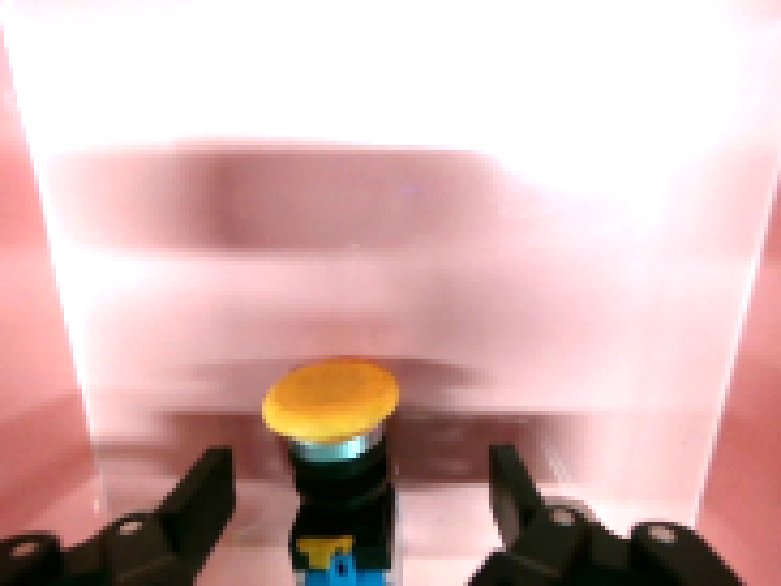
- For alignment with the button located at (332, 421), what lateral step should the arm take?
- Left: 0.6 cm.
